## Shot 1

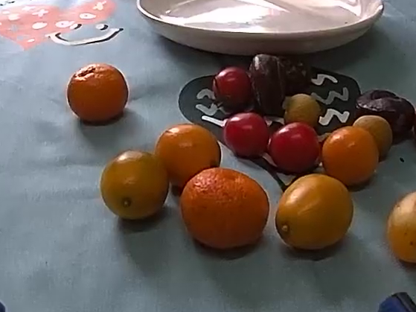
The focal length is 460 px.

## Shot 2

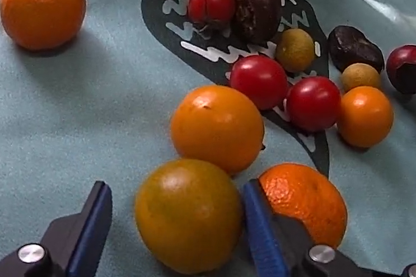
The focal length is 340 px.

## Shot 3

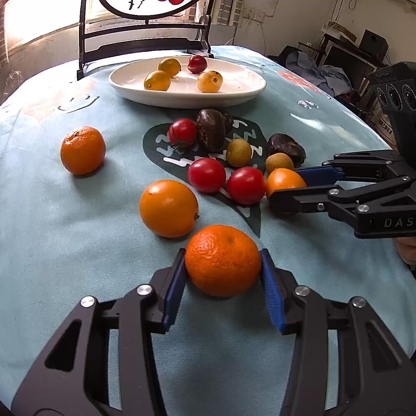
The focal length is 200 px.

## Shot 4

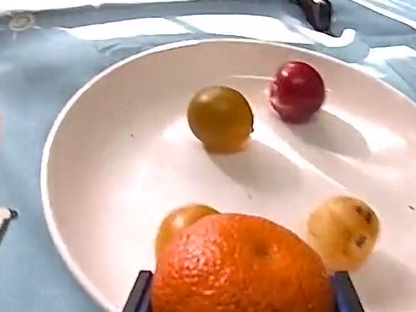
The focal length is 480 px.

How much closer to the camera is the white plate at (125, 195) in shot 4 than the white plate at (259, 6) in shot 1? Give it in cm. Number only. 23.1
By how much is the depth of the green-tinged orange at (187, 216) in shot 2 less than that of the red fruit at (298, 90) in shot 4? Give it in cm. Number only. 21.5
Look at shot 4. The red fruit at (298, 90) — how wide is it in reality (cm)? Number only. 4.1
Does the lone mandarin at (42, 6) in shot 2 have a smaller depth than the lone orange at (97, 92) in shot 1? Yes.
